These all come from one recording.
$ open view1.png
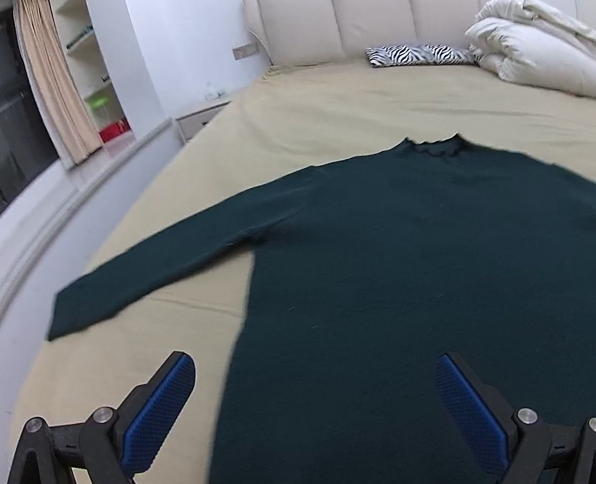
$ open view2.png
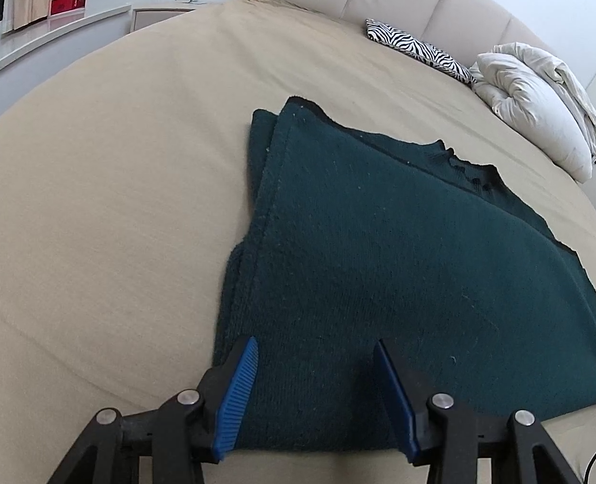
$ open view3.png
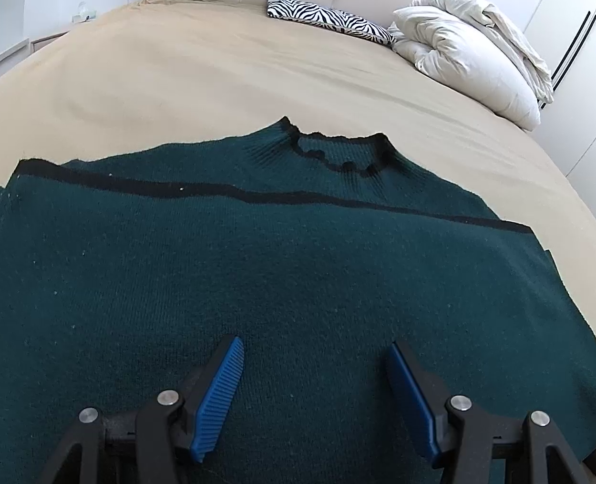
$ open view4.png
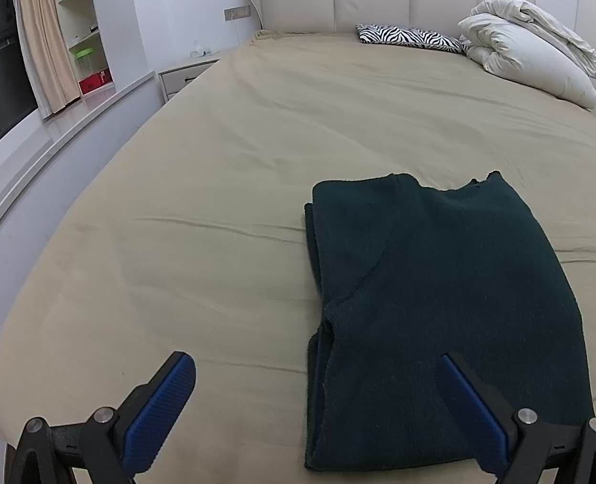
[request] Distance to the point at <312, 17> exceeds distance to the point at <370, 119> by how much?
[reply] 967 millimeters
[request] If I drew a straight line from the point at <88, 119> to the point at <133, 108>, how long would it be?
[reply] 398 millimeters
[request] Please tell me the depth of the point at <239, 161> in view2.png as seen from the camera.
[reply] 219 millimeters
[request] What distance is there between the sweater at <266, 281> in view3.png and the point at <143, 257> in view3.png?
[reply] 60 millimeters
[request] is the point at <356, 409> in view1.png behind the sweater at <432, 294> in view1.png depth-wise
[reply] no
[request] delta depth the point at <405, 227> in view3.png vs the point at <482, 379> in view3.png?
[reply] 61 millimeters
